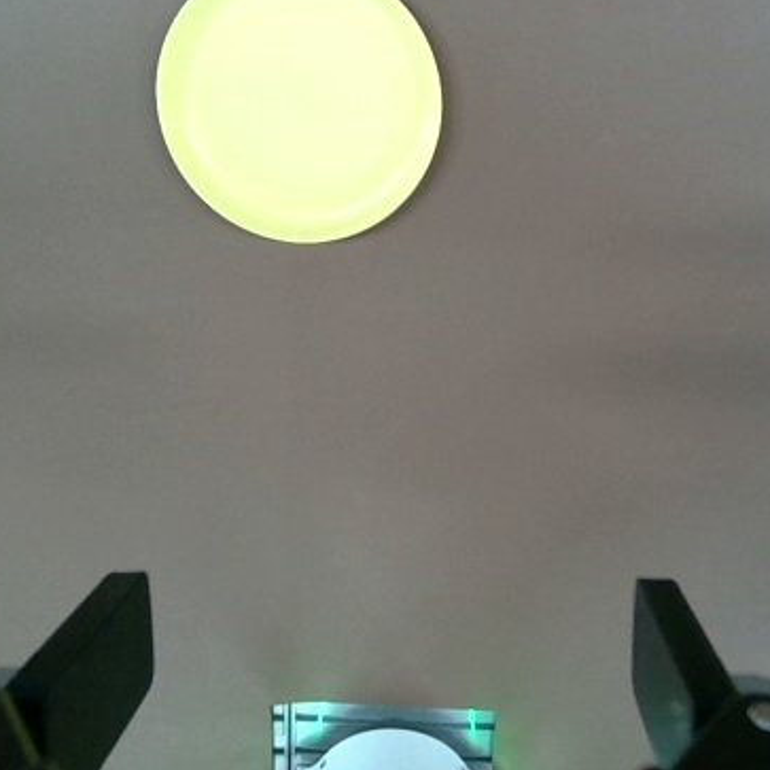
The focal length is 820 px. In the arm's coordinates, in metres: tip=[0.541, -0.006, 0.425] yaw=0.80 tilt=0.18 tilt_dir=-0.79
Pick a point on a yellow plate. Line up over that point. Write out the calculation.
Yellow plate: pixel (295, 68)
Going straight down, the gripper lands at: (434, 207)
Error right in the image ≈ -0.090 m
Error up in the image ≈ 0.094 m
Image right, in the arm's axes = (cos(yaw), sin(yaw)) = (cos(0.80), sin(0.80)) = (0.697, 0.717)
Image up, in the arm's axes = (-sin(yaw), cos(yaw)) = (-0.717, 0.697)
Move = error right × image right + error up × image up = -0.090 × (0.697, 0.717) + 0.094 × (-0.717, 0.697) = (-0.130, 0.001) m
Target = tip + move = (0.541, -0.006) + (-0.130, 0.001) = (0.411, -0.005) m
Length of the move = √((-0.130)² + 0.001²) = 0.130 m
Lined up already (within 0.02 m)? 0.130 ≥ 0.02, so no
